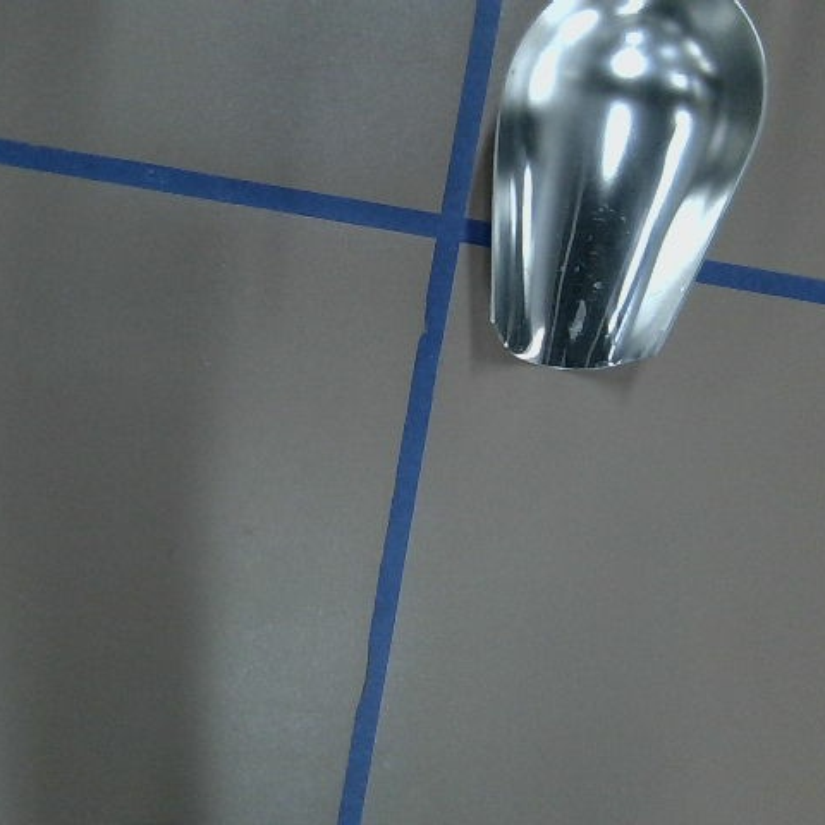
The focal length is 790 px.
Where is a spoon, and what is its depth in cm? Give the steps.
Position in the image: (633, 98)
Endpoints: (495, 179), (736, 186)
Apparent span = √((736 − 495)² + (186 − 179)²) = 241 px
Actual span ≈ 9.2 cm
Distance from the camera = focal length × actual span / apparent span = 790 × 9.2 / 241 = 30.2 cm
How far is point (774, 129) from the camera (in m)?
0.327
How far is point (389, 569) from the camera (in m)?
0.337
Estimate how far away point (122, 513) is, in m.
0.329
